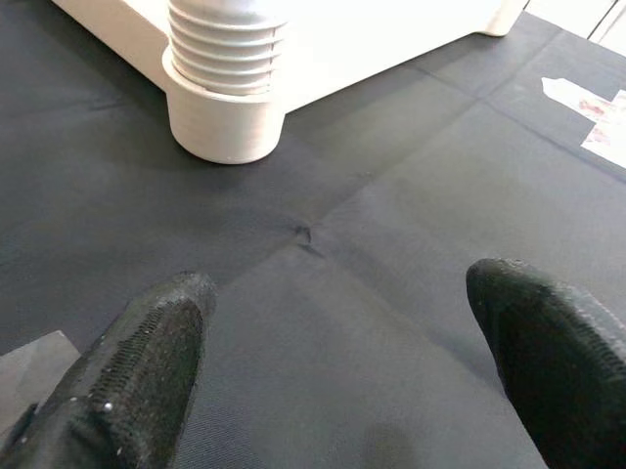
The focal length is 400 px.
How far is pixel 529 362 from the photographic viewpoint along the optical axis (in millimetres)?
77

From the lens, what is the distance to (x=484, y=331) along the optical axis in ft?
0.31

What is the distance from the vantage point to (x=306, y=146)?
243 mm

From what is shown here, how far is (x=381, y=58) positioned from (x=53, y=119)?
22.4cm

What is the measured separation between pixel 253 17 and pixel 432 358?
6.13 inches

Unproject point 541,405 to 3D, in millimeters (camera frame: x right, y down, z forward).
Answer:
(42, 32, 74)

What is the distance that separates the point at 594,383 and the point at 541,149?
11.53 inches

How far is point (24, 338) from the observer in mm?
138

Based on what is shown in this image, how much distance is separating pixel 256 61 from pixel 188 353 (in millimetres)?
132

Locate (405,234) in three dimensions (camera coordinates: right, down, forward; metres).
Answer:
(0.048, 0.000, 0.215)

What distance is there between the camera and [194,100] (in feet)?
0.60

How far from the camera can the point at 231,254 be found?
0.590ft

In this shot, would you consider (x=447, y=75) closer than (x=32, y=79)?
No

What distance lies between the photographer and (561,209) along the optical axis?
263mm

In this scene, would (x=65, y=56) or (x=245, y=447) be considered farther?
(x=65, y=56)

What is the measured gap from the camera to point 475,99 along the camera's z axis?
1.111 ft
